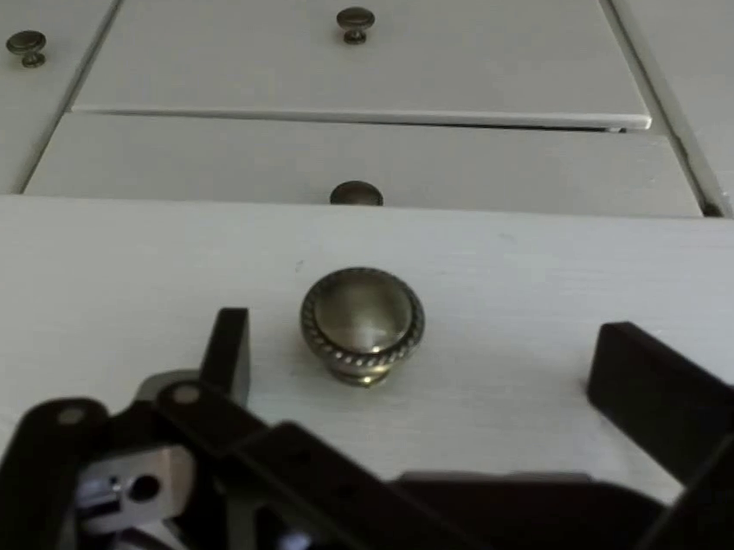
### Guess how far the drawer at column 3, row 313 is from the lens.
18.4 cm

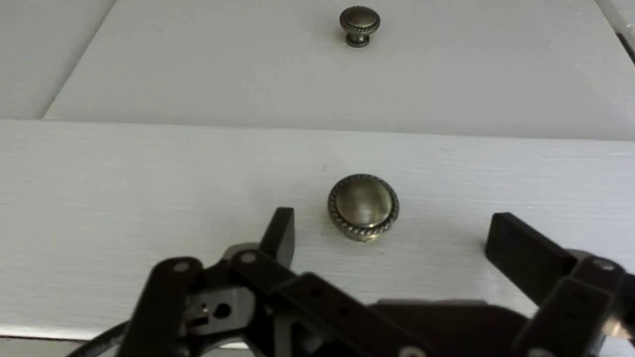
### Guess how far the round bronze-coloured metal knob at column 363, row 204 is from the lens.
16.3 cm

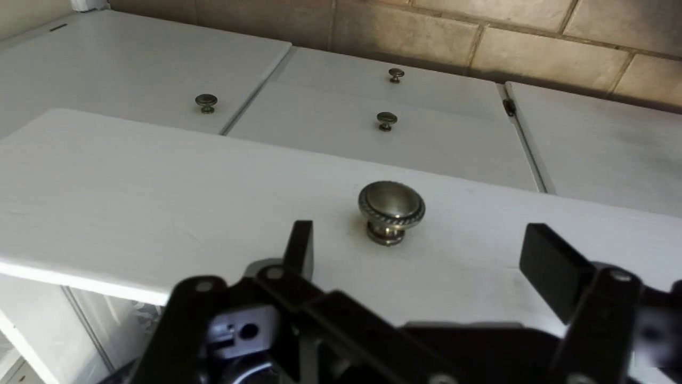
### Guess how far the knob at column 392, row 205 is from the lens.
17.6 cm

